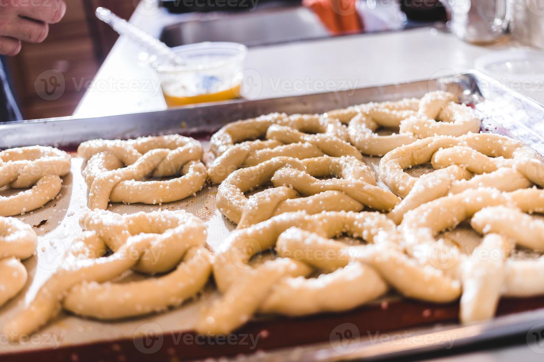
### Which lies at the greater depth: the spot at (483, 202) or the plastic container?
The plastic container is more distant.

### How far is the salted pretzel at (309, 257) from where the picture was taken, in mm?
It's about 463 mm away.

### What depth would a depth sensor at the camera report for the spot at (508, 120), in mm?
Estimated at 597 mm.

